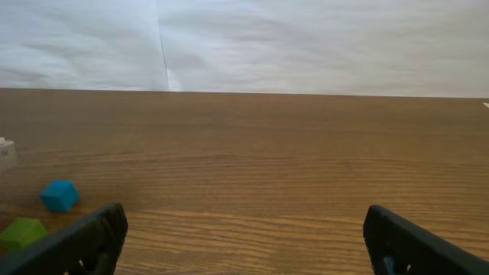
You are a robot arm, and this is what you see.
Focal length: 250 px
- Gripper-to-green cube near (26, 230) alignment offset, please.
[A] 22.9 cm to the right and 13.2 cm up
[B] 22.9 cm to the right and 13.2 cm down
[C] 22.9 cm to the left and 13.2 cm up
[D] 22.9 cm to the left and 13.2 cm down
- [D] 22.9 cm to the left and 13.2 cm down
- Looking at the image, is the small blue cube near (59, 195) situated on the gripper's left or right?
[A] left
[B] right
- [A] left
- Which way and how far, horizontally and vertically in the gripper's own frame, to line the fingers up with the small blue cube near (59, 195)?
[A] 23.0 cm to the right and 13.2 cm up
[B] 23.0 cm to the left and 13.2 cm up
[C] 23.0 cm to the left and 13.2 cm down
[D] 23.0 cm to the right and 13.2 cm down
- [C] 23.0 cm to the left and 13.2 cm down
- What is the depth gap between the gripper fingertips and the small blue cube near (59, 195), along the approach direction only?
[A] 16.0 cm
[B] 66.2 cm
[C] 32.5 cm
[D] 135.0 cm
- [A] 16.0 cm
